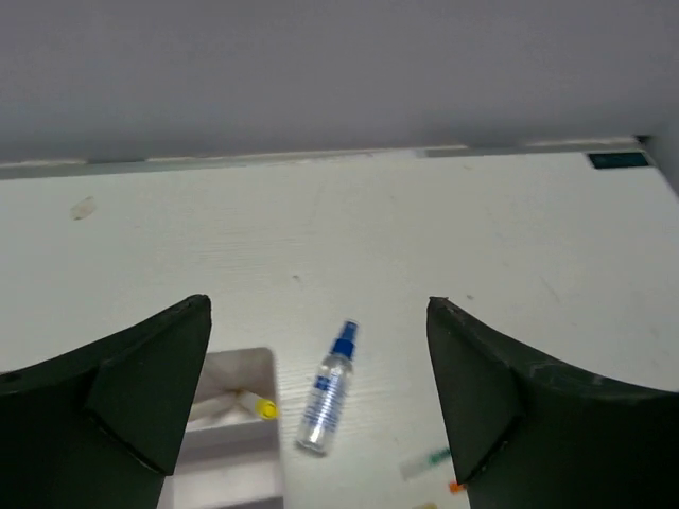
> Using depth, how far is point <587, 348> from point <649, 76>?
404mm
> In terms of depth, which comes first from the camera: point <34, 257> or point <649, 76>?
point <34, 257>
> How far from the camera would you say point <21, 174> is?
510mm
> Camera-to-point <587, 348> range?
481mm
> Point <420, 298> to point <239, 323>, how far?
208mm
